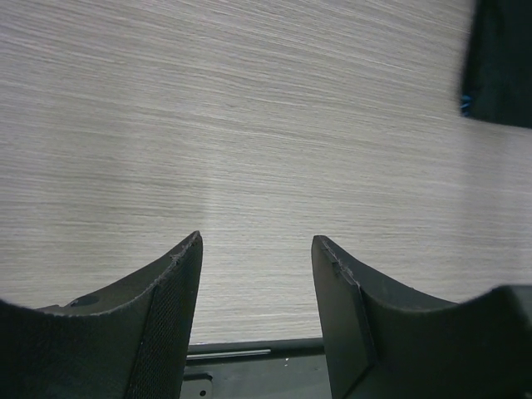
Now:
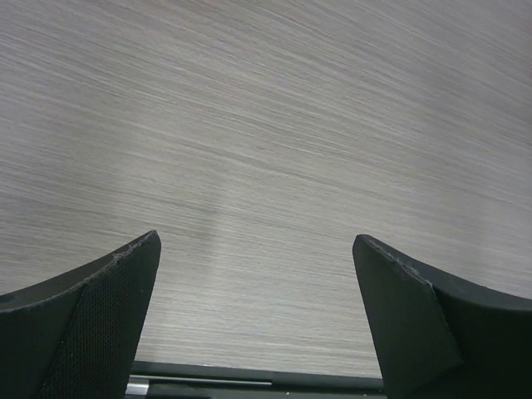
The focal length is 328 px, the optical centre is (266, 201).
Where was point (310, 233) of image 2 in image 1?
[298, 196]
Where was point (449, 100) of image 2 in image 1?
[454, 21]
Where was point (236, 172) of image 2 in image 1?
[207, 138]
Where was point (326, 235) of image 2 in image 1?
[316, 196]
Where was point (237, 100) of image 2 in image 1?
[198, 51]
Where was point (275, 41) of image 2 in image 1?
out of view
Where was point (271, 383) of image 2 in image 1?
[269, 350]
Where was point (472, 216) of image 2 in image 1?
[479, 156]
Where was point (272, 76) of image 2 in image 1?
[237, 14]
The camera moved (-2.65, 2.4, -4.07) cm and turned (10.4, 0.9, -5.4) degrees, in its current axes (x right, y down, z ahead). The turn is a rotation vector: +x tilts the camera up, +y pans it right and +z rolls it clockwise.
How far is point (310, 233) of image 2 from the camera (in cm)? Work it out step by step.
In image 1: (298, 196)
Lens distortion: small
Corrected for the turn = (298, 196) rotated by (-10.4, -0.9, 5.4) degrees = (291, 259)
Parallax in y = 259 - 233 = 26 px
Pixels from centre = 259 - 201 = 58 px
Depth = (focal length * move down - pixels from centre * move ahead) / parallax = (328 * 2.4 - 58 * (-4.07)) / 26 = (787.2 - (-236.06)) / 26 = 1023.26 / 26 = 39.4 cm
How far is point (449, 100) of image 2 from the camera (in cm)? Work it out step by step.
In image 1: (454, 21)
Lens distortion: small
Corrected for the turn = (454, 21) rotated by (-10.4, -0.9, 5.4) degrees = (446, 109)
Parallax in y = 109 - 100 = 9 px, too small to triangulate
Estimated depth: about 49.5 cm
